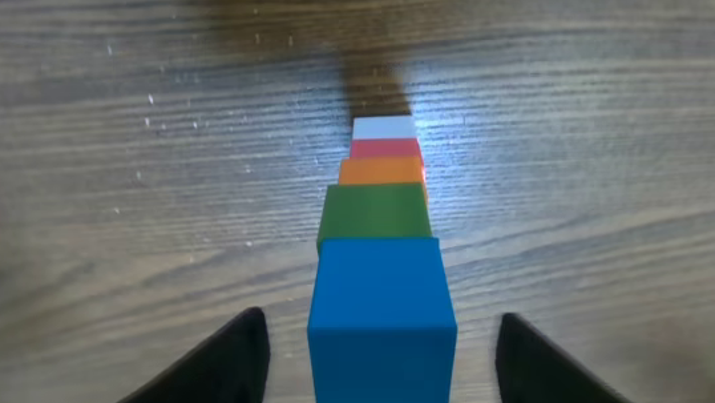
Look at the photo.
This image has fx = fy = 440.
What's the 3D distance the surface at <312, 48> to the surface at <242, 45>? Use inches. about 1.1 in
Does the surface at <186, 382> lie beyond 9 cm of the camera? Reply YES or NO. NO
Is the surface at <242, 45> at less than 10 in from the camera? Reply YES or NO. YES
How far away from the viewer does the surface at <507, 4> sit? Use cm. about 16.6 cm
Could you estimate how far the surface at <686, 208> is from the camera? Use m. about 0.210 m
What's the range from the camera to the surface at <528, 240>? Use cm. about 22.0 cm
